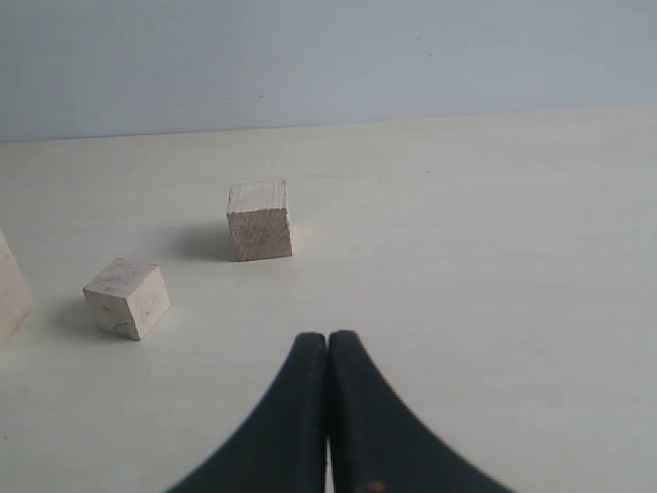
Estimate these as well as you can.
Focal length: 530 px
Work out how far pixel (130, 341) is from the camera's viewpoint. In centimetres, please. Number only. 38.7
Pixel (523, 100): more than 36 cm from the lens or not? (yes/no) Yes.
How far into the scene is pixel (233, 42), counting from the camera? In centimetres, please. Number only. 63.2
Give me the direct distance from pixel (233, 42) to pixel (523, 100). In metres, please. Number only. 0.365
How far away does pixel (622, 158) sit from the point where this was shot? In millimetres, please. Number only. 553
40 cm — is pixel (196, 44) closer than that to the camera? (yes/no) No.
